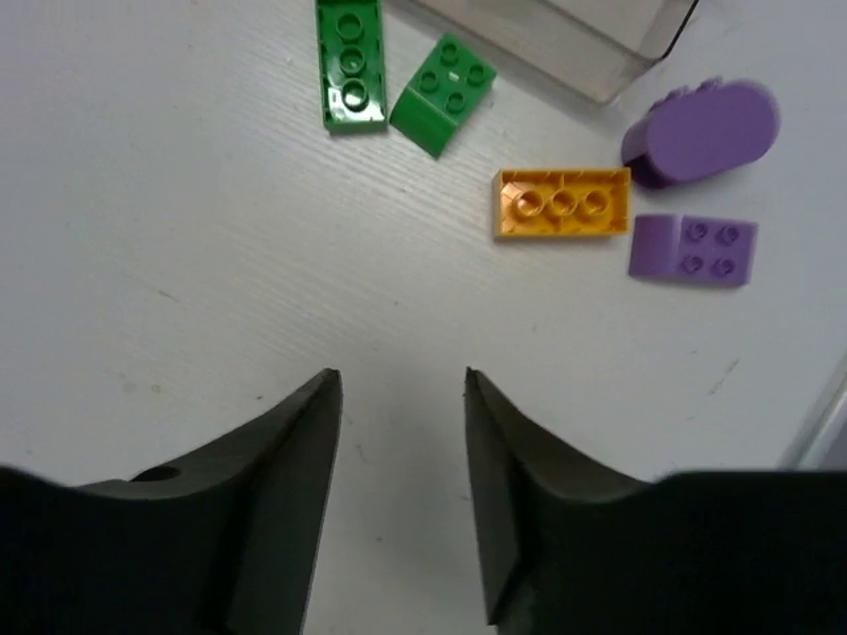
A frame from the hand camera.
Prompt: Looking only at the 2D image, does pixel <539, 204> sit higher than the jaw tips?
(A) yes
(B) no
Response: A

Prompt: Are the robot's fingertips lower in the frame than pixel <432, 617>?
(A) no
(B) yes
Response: A

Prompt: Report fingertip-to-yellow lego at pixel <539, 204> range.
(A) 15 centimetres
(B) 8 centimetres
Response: A

